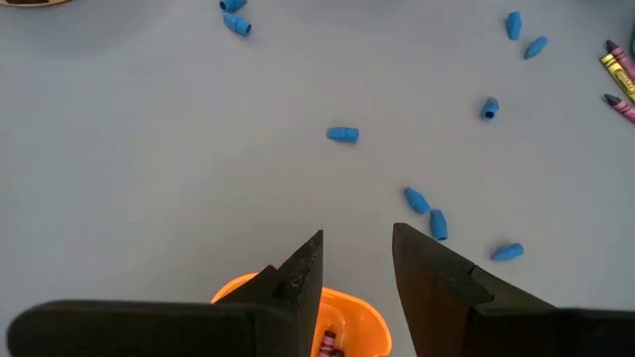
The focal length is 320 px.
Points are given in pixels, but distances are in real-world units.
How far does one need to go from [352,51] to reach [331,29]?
28mm

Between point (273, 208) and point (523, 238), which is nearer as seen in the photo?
point (273, 208)

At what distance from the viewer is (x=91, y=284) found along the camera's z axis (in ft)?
0.719

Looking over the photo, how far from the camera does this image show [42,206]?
0.224 metres

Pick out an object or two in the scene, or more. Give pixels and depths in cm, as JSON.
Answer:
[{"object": "purple-pink crayon", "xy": [327, 343], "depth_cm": 22.1}, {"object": "orange tray", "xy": [362, 322], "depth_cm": 20.4}]

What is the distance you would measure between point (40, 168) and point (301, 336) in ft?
0.856

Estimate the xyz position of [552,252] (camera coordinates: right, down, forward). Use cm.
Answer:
(19.9, 6.0, 27.2)

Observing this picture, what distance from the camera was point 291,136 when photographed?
26.1 centimetres

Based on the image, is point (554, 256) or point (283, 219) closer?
point (283, 219)

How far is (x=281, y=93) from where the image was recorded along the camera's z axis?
0.876 ft

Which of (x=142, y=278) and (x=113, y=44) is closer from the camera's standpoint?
(x=142, y=278)

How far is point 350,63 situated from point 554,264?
24.5cm

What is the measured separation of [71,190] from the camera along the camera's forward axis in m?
0.229

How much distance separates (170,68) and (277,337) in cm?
26.7

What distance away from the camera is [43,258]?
0.218 metres

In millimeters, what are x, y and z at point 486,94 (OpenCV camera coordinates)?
(154, -81, 295)

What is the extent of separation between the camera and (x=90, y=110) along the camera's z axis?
0.243 meters

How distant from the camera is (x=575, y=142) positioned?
29.9cm
